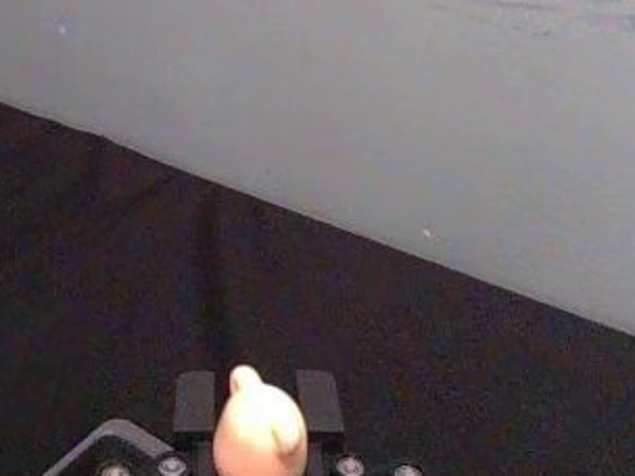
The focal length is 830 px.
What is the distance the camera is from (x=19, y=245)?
464mm

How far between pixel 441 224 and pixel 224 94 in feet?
0.505

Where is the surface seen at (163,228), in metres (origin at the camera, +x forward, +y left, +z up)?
(0.484, 0.091, 0.006)

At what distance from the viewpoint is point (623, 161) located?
399mm

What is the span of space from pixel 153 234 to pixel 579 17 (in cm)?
25.7

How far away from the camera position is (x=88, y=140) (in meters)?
0.574

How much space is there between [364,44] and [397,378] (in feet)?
0.566

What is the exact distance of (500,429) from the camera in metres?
0.376

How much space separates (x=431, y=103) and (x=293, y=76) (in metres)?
0.085

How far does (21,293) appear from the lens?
1.412 ft

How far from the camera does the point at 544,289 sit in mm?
456

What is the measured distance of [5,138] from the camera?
1.873 ft

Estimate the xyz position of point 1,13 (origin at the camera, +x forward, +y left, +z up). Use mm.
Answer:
(584, 239, 169)

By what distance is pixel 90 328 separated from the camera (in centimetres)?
41.0

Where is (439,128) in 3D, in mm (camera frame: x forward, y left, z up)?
(439, -63, 58)

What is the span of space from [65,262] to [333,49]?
7.51 inches

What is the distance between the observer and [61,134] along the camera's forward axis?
22.79 inches

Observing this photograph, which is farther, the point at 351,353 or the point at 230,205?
the point at 230,205

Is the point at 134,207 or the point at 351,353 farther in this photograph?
the point at 134,207

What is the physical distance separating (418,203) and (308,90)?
0.293ft

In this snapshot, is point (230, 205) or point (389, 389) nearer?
point (389, 389)
